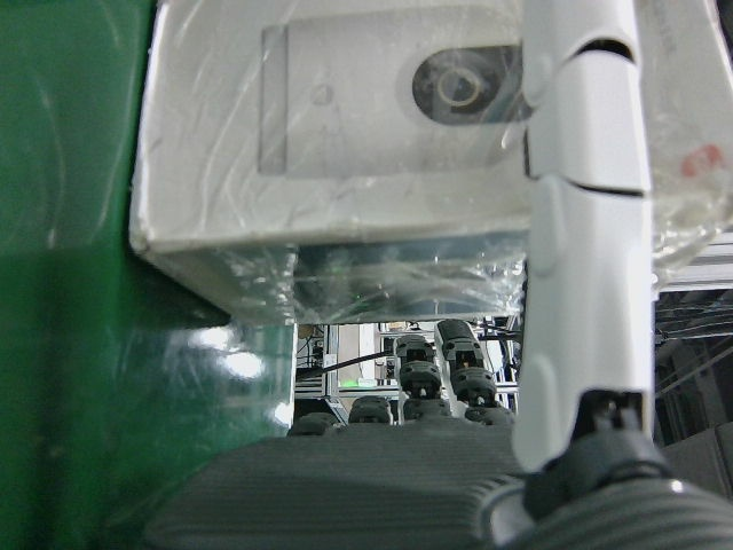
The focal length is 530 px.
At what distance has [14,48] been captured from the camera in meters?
0.083

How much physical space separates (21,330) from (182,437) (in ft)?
0.206

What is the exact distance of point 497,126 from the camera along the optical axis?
91 millimetres

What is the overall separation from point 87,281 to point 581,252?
0.083m

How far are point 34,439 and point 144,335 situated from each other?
32 millimetres

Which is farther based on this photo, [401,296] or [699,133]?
[401,296]

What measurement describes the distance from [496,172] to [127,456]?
0.093 metres

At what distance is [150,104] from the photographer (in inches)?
3.90

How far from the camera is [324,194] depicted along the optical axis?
9.1 centimetres

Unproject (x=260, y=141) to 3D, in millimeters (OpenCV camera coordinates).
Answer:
(-19, -24, 93)

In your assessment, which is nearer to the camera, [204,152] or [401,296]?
[204,152]

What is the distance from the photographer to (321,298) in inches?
5.22

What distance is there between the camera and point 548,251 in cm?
7.0

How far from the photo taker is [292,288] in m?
0.124

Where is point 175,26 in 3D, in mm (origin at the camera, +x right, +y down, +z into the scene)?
(-37, -49, 103)

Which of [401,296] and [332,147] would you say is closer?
[332,147]

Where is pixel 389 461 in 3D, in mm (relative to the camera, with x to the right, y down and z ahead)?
(3, 29, 85)

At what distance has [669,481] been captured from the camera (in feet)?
0.199

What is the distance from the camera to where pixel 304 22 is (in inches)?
3.90

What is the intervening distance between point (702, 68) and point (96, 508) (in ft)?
0.448

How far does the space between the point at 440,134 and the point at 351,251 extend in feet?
0.084
